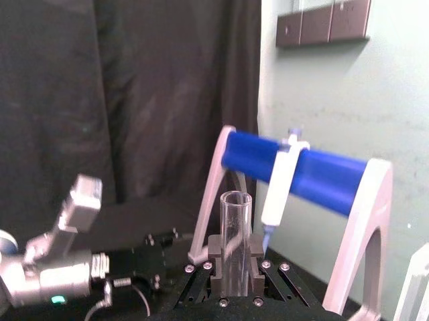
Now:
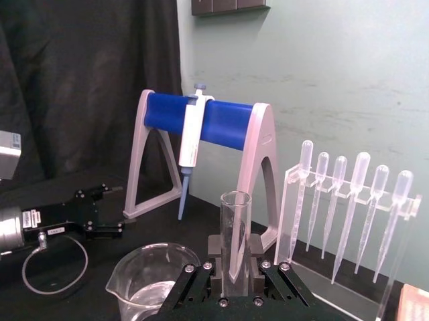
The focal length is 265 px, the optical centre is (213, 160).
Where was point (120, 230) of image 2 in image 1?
hidden
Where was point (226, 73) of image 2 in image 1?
[308, 107]
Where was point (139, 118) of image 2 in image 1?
[217, 157]
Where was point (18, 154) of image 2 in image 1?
[96, 207]
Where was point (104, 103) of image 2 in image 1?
[178, 133]
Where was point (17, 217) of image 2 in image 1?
[87, 263]
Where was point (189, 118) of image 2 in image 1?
[278, 168]
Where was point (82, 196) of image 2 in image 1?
[152, 243]
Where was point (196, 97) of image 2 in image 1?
[289, 145]
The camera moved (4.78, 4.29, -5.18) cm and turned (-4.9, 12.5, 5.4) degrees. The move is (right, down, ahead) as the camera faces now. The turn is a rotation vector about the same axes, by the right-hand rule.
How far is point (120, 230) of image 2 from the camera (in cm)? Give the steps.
Match in image 1: hidden, so can't triangulate
Estimated depth ~ 40.3 cm
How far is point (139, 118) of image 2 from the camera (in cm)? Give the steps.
Match in image 1: (217, 157)
Lens distortion: small
Without the rotation = (217, 157) rotated by (4.9, -12.5, -5.4) degrees = (157, 136)
Disparity in x = 157 - 139 = 18 px
Pixels from centre = 157 - 213 = -56 px
Depth = (focal length * move right - pixels from centre * move ahead) / disparity = (265 * 4.78 - (-56) * (-5.18)) / 18 = (1266.7 - 290.08) / 18 = 976.62 / 18 = 54.3 cm
